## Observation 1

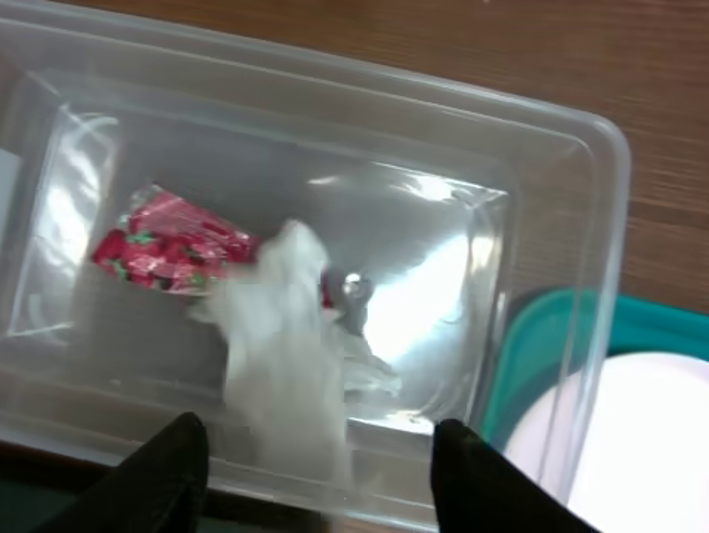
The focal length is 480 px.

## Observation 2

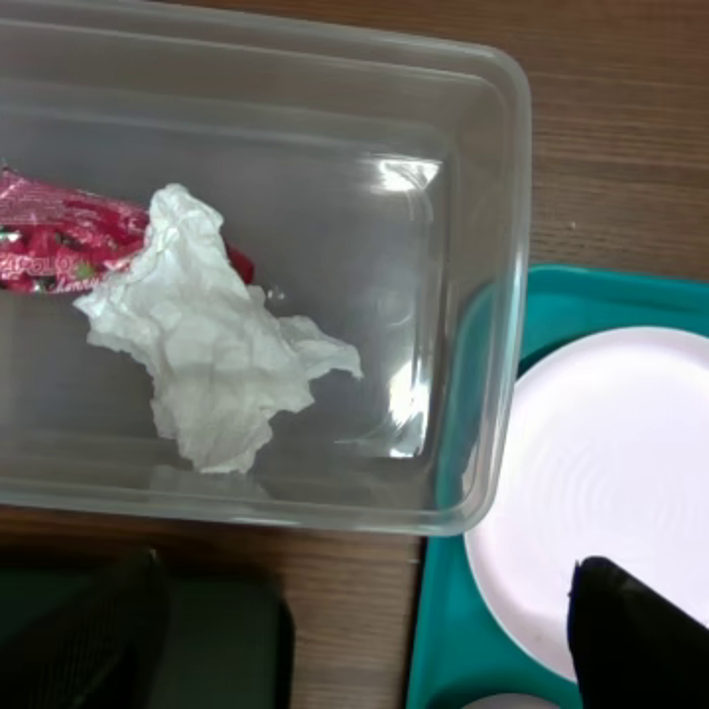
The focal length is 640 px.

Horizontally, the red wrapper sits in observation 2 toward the left.
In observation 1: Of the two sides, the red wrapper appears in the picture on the left.
